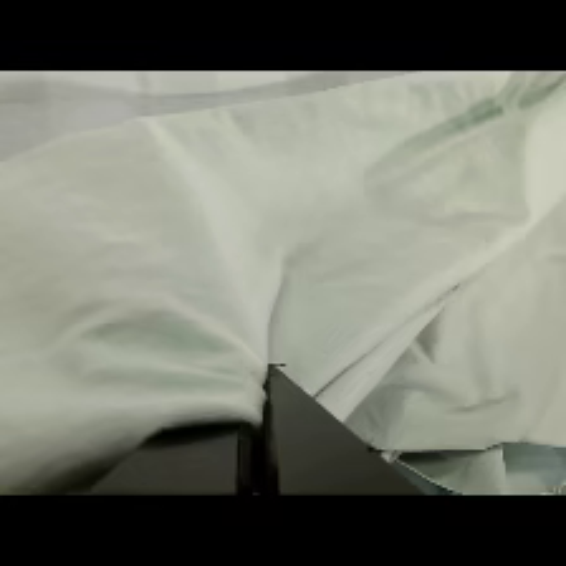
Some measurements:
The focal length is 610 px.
**Question:** Depth comparison between pixel column 29, row 87 and pixel column 266, row 94: which is farther?
**Answer:** Pixel column 266, row 94.

**Question:** Does pixel column 289, row 107 appear closer to the camera than pixel column 107, row 117 in this picture?
**Answer:** No.

**Question:** Find the distance between pixel column 140, row 107 and the camera.
**Answer:** 26.1 cm.

**Question:** Pixel column 49, row 94 from pixel column 289, row 107, distance?
**Answer:** 11.5 cm.

